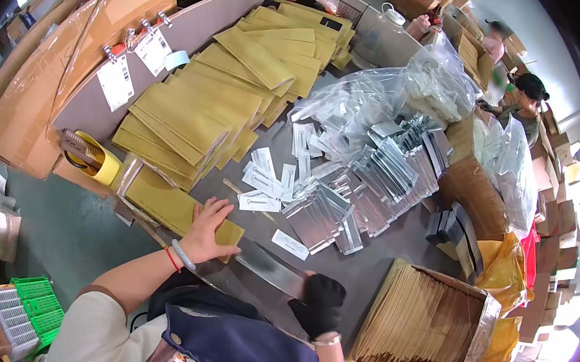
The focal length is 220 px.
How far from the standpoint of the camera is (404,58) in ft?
2.37

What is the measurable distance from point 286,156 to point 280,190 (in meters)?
0.09

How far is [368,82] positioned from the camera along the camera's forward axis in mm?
581

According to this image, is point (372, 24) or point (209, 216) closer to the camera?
point (209, 216)

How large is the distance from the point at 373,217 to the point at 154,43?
0.68 meters

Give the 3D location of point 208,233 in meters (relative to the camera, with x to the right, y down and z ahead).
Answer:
(-0.147, 0.094, 0.362)

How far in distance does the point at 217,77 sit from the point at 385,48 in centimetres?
61.2

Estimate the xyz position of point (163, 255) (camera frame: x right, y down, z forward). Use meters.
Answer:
(-0.213, 0.124, 0.304)

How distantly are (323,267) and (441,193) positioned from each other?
0.50 m

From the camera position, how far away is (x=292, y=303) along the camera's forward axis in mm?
370

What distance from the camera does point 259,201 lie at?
0.47 meters

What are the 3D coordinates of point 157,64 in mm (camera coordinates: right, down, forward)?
(-329, -303, 415)

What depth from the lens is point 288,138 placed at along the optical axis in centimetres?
53.6

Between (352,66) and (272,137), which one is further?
(352,66)

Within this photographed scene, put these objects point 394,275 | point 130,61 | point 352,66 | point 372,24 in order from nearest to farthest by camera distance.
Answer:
point 130,61 < point 394,275 < point 372,24 < point 352,66

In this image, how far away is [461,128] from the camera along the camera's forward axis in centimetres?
53.6

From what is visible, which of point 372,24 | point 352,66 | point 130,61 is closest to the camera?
point 130,61

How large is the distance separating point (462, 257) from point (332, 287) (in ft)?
1.57

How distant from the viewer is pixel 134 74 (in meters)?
0.36

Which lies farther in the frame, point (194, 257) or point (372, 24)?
point (372, 24)

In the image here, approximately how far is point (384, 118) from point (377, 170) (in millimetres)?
196

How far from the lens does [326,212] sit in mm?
483

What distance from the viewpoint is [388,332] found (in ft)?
1.33
